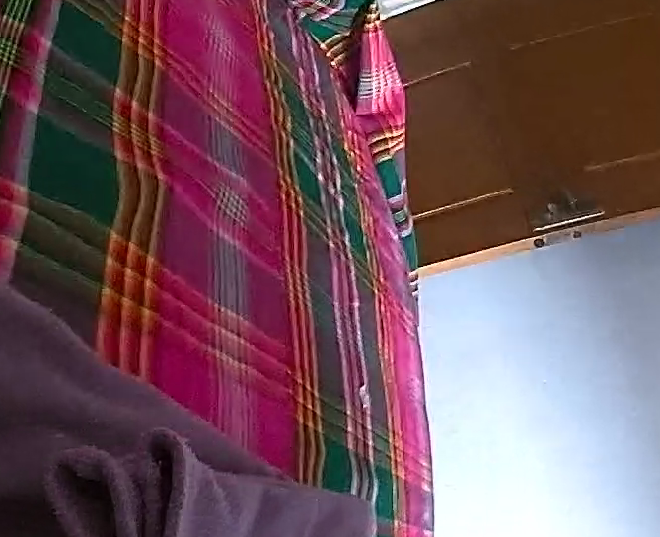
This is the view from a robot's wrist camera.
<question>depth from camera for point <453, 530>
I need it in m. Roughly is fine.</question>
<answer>1.4 metres</answer>
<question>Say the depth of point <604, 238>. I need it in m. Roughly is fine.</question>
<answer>1.5 metres</answer>
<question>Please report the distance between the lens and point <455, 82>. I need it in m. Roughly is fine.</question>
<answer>1.7 metres</answer>
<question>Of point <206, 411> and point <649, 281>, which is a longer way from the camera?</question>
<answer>point <649, 281></answer>
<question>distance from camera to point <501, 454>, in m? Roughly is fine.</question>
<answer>1.4 metres</answer>
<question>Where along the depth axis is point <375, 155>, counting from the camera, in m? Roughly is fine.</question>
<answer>0.6 metres</answer>
